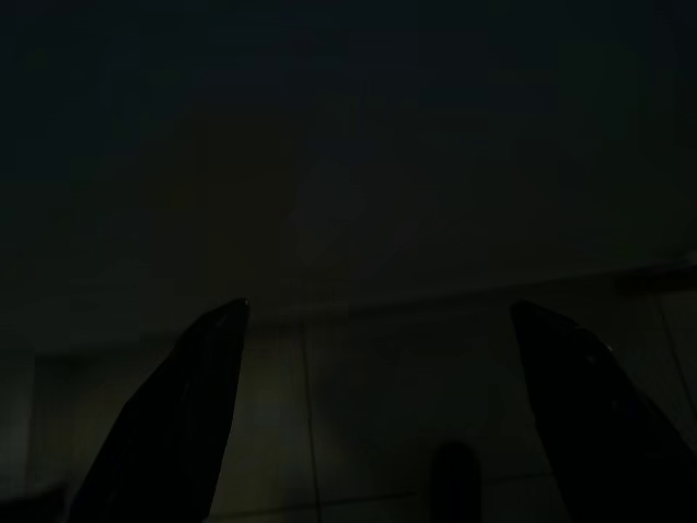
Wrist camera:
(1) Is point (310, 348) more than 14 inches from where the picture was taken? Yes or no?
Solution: Yes.
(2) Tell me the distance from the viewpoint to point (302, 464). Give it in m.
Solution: 0.652 metres.
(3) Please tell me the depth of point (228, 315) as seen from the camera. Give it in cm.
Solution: 9.6 centimetres.
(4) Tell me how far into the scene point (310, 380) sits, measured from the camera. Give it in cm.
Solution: 67.9 centimetres.
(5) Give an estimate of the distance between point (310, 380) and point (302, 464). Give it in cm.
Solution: 12.3 centimetres.
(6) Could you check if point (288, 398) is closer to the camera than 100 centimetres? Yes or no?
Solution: Yes.
